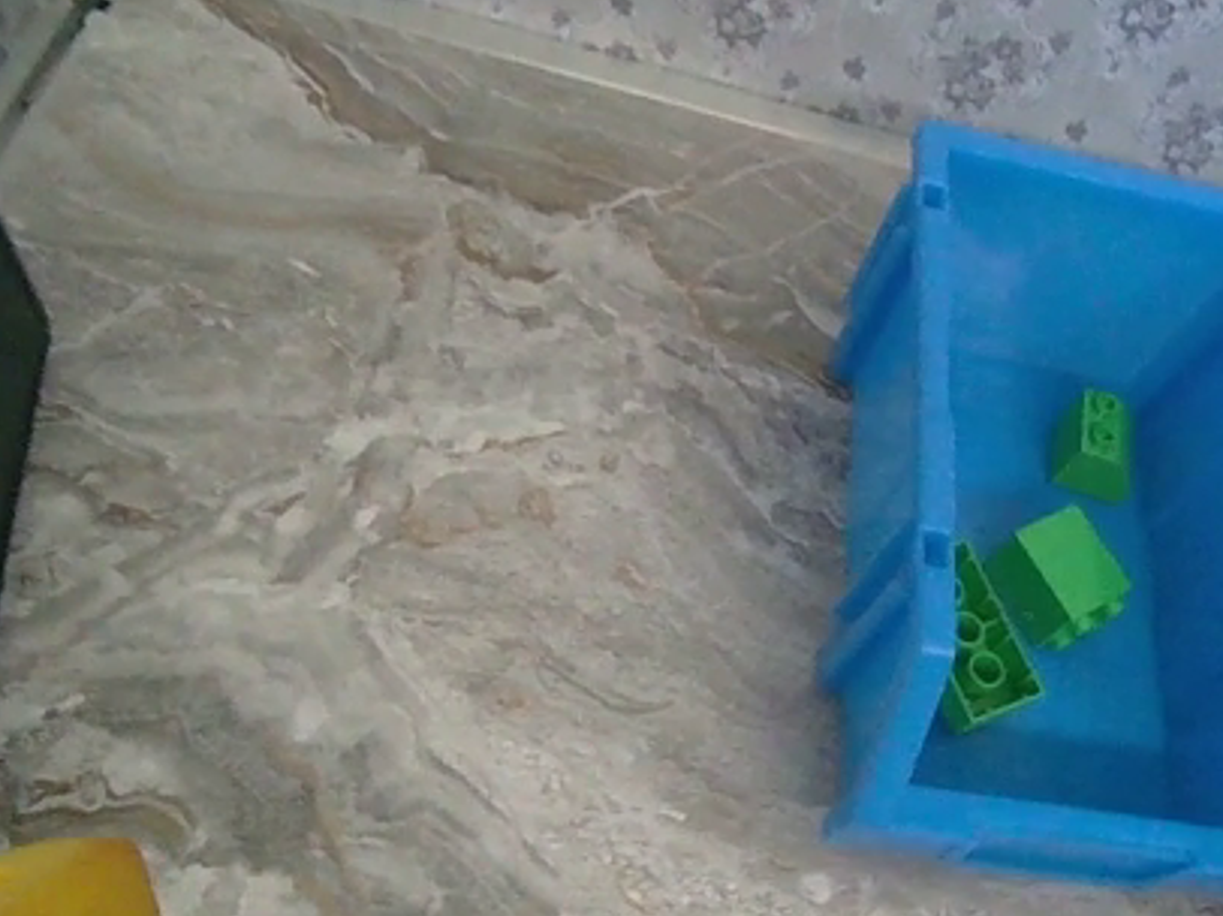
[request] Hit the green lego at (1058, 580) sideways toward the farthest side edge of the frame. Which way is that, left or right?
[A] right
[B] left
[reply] B
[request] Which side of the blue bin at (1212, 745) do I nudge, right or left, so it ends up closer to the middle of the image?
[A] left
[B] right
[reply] B
